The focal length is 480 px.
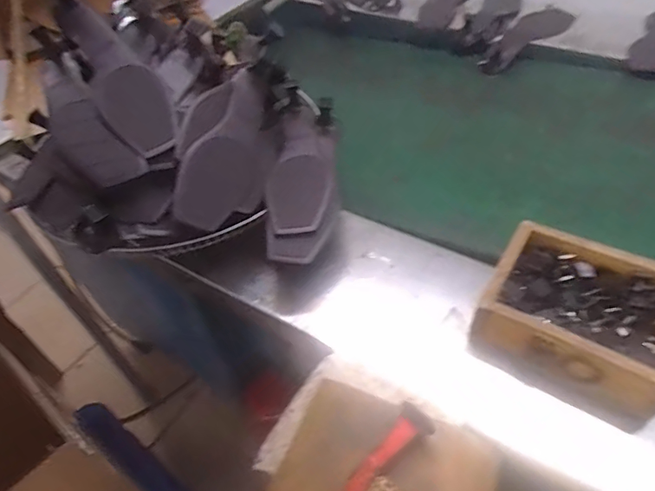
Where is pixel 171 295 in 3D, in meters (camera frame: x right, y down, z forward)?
(-0.444, 0.143, 1.360)

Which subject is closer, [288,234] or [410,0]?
[288,234]

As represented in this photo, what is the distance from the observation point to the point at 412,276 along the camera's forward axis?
60.0 cm

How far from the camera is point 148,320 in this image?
1392 millimetres

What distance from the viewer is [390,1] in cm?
107.8

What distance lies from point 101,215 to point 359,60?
859 mm

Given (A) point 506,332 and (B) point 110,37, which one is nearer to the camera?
(A) point 506,332

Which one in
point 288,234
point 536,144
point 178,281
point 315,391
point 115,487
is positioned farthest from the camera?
point 178,281

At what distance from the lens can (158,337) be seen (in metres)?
1.415

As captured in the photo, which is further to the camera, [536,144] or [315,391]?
[536,144]

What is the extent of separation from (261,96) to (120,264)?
0.830 m

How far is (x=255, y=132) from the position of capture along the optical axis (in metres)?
0.607

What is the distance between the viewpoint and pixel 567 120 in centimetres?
82.0

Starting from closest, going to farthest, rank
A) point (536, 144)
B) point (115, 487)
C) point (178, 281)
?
1. point (115, 487)
2. point (536, 144)
3. point (178, 281)

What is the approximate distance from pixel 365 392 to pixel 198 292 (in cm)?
100.3

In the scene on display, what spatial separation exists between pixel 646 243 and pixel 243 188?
53.0 cm

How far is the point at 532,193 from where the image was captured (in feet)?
2.316

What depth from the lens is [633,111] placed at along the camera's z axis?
81.4cm

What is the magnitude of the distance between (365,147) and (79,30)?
0.457 metres

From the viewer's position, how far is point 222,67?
59.6 centimetres

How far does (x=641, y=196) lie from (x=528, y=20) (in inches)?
19.46

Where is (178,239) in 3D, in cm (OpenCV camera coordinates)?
(-17.3, -0.7, 55.4)

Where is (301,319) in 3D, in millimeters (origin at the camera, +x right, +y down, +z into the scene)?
(-32, 89, 578)
